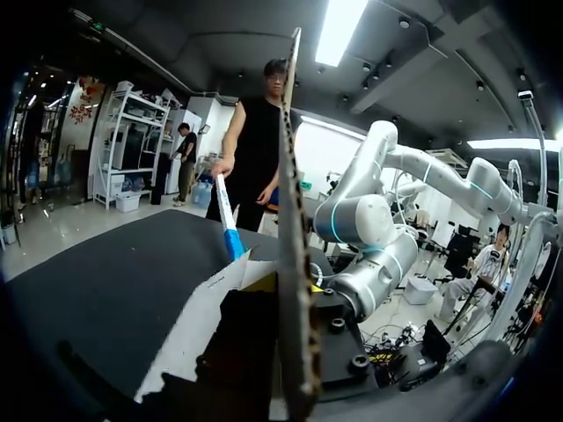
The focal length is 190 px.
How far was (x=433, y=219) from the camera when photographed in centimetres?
429.2

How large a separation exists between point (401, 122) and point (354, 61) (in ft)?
8.556

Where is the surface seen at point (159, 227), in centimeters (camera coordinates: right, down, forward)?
(-40.5, 6.9, 51.0)

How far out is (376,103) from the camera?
11.890 ft

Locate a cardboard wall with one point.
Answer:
[295,264]

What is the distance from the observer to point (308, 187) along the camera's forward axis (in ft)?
15.614

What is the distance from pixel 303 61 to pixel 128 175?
385.7 centimetres

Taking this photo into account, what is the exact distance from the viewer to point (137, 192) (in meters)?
2.460

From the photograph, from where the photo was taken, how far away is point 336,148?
4.619 m

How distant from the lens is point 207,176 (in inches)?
175.66

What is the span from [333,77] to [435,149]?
11.568 ft

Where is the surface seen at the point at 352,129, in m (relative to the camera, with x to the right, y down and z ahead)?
(1.816, -2.020, 4.356)

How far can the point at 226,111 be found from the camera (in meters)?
4.623

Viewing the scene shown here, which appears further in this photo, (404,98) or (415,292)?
(404,98)

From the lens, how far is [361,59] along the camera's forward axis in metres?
2.241

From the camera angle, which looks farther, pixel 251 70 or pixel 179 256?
pixel 251 70

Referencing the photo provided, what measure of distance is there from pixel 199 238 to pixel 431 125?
5.367 meters

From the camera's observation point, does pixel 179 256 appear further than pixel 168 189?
No
